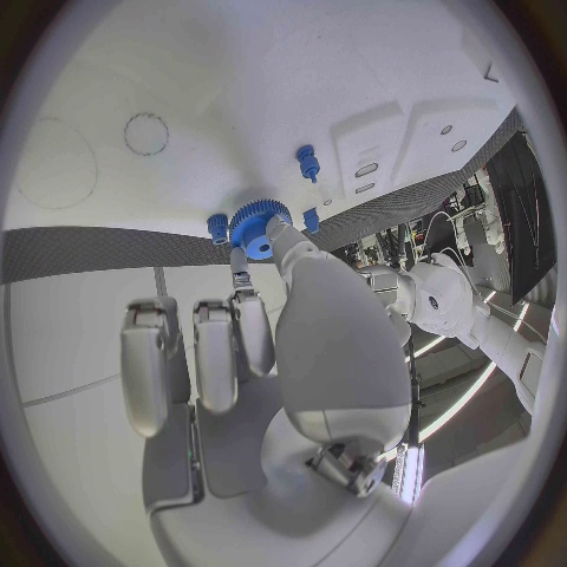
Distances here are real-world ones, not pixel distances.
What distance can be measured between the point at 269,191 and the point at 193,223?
0.083 meters

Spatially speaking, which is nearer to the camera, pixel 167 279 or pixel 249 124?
pixel 249 124

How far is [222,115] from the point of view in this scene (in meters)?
0.061

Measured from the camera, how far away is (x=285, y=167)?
0.116 meters

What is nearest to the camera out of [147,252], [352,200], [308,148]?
[308,148]

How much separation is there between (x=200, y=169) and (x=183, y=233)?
90 mm

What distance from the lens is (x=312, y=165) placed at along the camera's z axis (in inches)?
3.94

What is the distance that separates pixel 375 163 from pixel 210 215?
0.166m

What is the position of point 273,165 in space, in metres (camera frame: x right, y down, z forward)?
(-0.003, -0.073, 0.111)

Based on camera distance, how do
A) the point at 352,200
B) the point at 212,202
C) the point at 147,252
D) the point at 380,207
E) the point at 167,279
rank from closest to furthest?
the point at 212,202 → the point at 147,252 → the point at 352,200 → the point at 380,207 → the point at 167,279

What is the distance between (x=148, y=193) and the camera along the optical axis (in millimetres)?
85

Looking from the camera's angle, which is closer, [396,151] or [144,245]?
[396,151]

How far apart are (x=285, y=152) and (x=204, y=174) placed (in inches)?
2.31

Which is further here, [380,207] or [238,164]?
[380,207]

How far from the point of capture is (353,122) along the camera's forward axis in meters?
0.079

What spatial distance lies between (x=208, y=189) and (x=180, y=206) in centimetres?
2.9

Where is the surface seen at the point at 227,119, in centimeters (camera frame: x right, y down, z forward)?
(-2.6, -6.9, 6.5)

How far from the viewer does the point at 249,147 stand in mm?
88

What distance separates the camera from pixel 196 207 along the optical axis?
12.7cm

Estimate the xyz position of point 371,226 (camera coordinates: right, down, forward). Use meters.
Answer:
(0.271, -0.134, 0.404)

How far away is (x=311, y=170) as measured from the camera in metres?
0.102

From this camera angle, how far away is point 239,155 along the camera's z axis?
9.1 cm

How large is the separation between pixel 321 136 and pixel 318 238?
0.948ft
